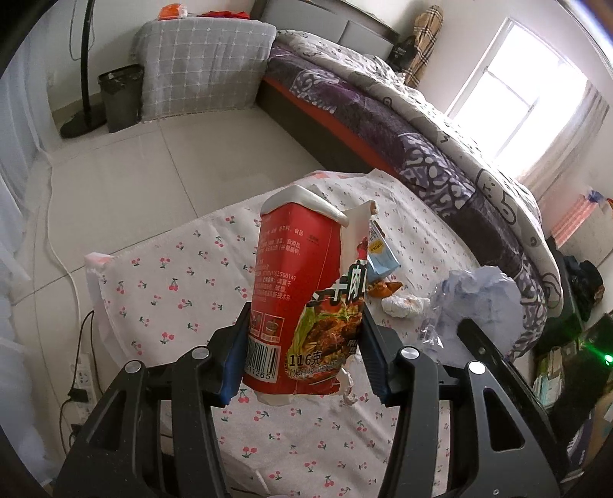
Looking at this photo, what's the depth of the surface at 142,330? Roughly 21.4cm.
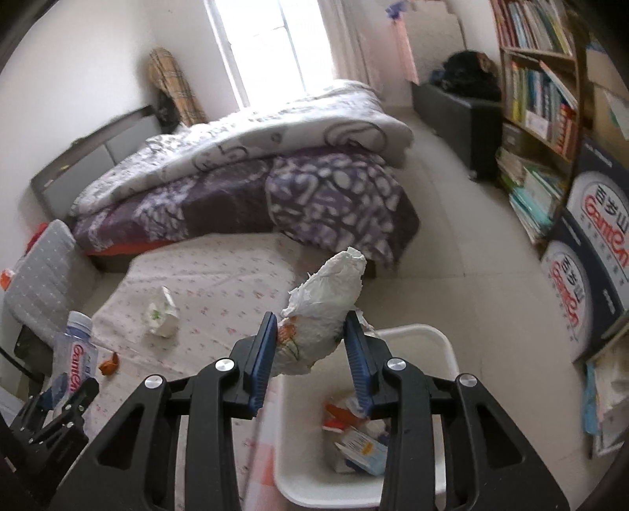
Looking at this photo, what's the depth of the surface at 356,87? Roughly 118.5cm.
